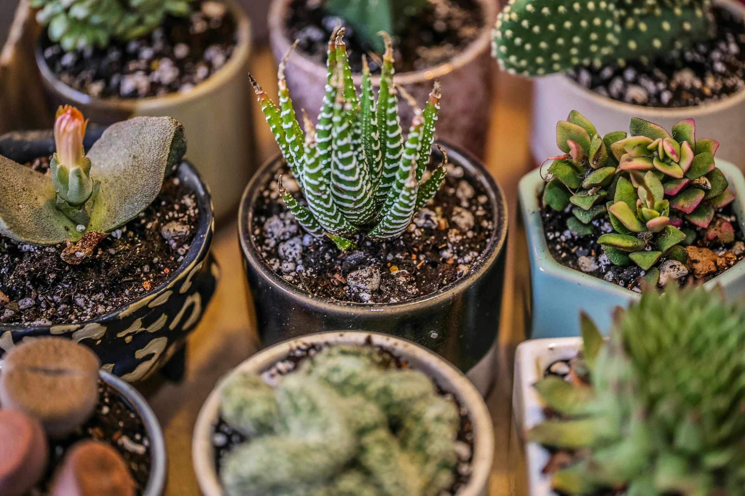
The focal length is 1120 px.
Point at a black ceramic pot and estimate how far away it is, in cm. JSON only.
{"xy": [413, 319], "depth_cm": 30.7}
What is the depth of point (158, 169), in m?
0.322
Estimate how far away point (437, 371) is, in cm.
28.2
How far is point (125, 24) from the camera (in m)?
0.391
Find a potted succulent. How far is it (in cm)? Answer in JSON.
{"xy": [372, 227], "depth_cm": 33.6}
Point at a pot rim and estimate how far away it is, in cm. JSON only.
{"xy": [396, 307], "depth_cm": 30.3}
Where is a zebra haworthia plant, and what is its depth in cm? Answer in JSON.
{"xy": [355, 152], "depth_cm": 30.2}
